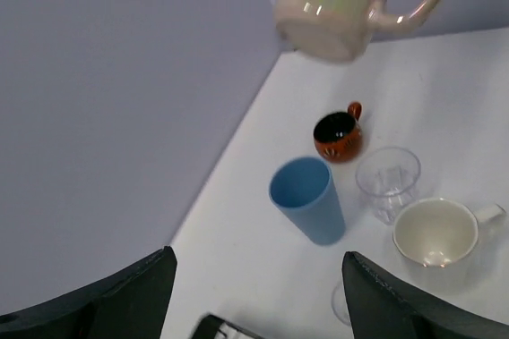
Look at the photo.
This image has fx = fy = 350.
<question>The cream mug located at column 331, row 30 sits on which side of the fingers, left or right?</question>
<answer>Right.</answer>
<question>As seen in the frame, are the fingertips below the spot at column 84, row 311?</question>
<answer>No.</answer>
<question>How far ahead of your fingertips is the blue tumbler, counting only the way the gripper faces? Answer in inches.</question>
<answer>11.0 inches.</answer>
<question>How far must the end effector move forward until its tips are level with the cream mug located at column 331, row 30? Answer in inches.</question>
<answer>8.2 inches.</answer>
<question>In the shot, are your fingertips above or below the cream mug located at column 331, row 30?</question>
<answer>Below.</answer>
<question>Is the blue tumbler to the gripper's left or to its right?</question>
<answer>Right.</answer>
